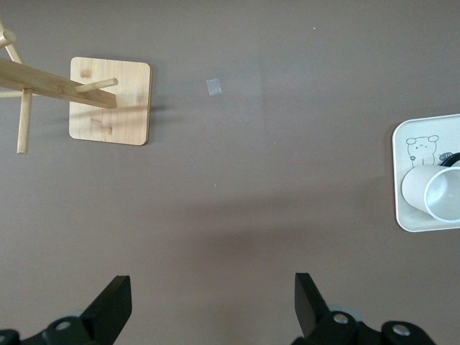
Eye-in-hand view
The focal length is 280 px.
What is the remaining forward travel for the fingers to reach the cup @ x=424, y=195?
29.6cm
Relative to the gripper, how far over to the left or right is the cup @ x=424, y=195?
right 32.9cm
